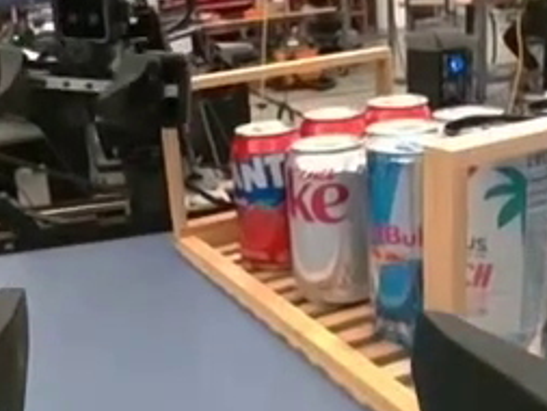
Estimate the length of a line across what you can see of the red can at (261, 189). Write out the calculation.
Real size ≈ 12.4 cm
Edges: (256, 264), (266, 122)
Apparent size = sqrt((266 - 256)^2 + (264 - 122)^2) = 142 px
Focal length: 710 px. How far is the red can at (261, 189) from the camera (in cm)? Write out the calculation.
Distance from the camera = focal length * real size / apparent size = 710 * 12.4 / 142 = 62.0 cm
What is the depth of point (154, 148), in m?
0.754
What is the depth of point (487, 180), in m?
0.344
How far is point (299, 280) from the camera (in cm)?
55.8
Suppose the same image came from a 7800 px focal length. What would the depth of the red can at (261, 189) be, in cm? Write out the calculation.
Distance from the camera = focal length * real size / apparent size = 7800 * 12.4 / 142 = 681.1 cm
